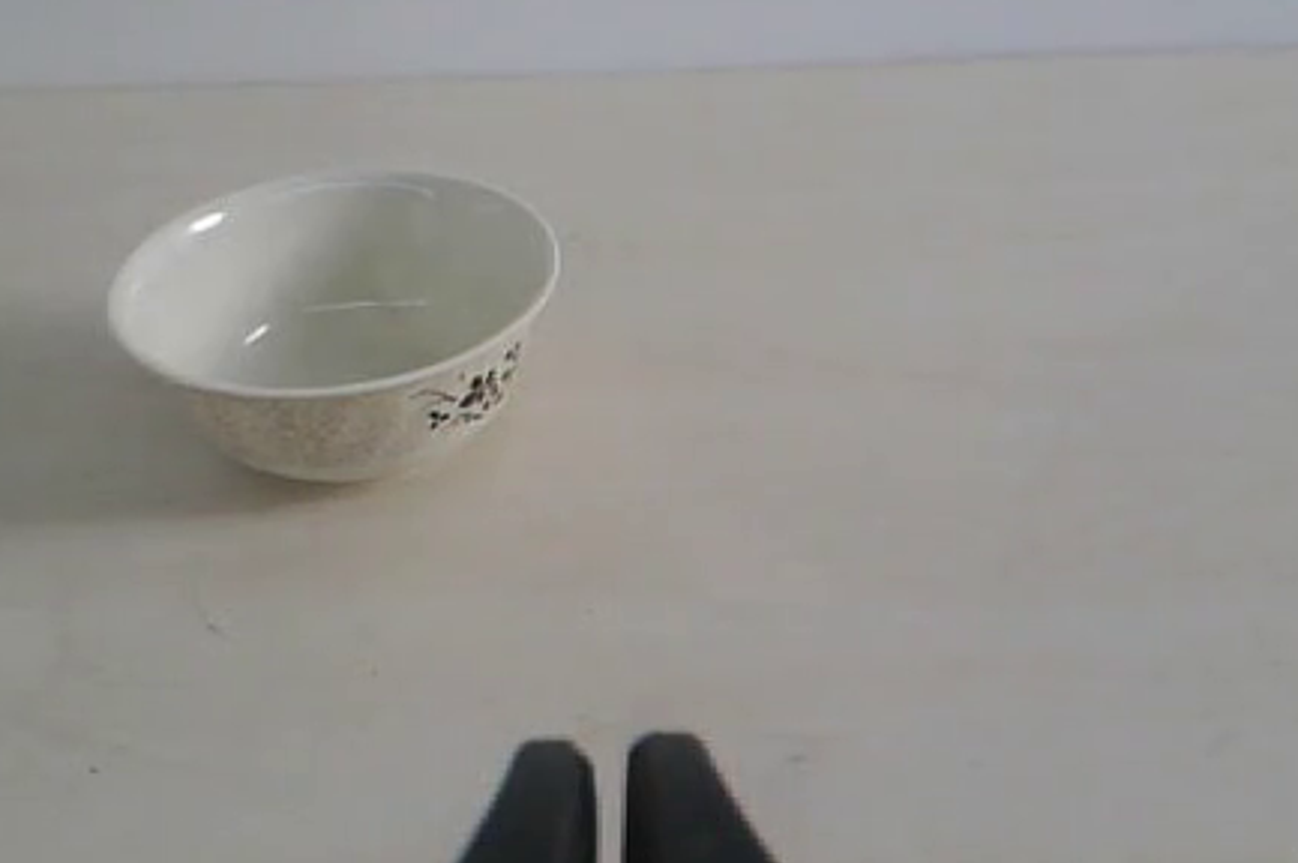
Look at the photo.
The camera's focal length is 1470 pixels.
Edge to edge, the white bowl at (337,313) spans 11cm.
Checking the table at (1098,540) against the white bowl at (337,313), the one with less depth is the table.
